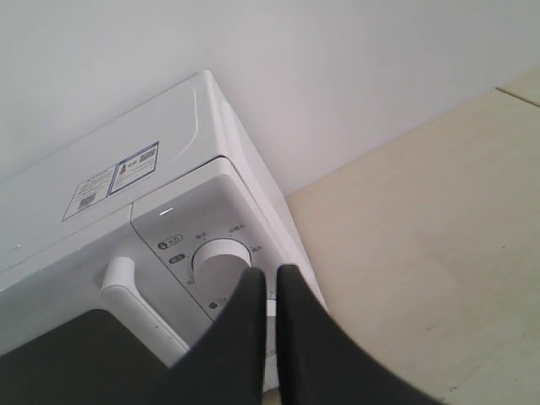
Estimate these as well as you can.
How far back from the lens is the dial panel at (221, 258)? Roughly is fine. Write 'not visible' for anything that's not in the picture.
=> 31 cm
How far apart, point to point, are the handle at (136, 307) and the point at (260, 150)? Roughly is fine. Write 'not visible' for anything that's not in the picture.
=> 39 cm
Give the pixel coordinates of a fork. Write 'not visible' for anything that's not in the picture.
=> not visible
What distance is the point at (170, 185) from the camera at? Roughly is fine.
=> 32 cm
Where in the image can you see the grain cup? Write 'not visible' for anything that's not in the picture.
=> not visible
